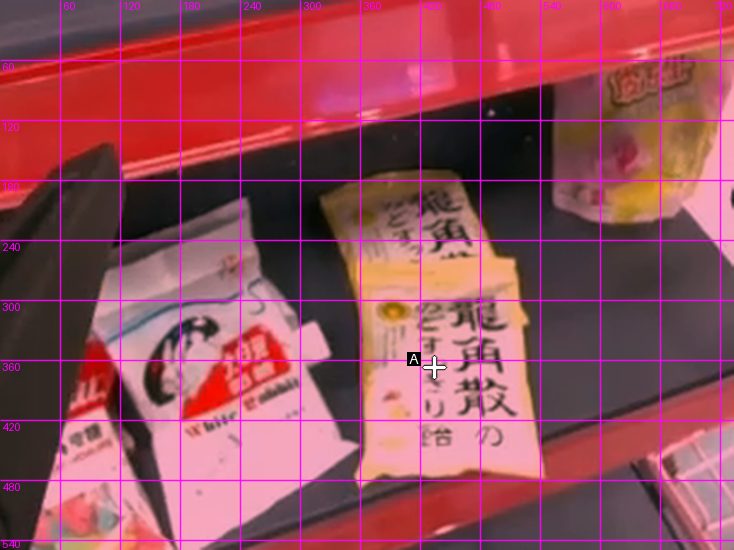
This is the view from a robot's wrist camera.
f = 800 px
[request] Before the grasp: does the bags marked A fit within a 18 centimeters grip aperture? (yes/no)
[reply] Yes
